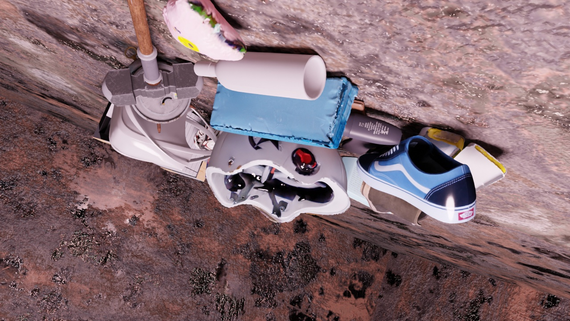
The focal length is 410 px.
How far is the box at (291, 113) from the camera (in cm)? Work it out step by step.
Edges: (214, 97), (349, 115)
Physical size ≈ 19.1 cm
Apparent size = √((349 - 214)² + (115 - 97)²) = 136 px
Depth = focal length × physical size / apparent size = 410 × 19.1 / 136 = 57.6 cm
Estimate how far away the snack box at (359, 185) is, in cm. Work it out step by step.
Edges: (342, 156), (377, 211)
Physical size ≈ 14.6 cm
Apparent size = √((377 - 342)² + (211 - 156)²) = 65 px
Depth = focal length × physical size / apparent size = 410 × 14.6 / 65 = 92.1 cm
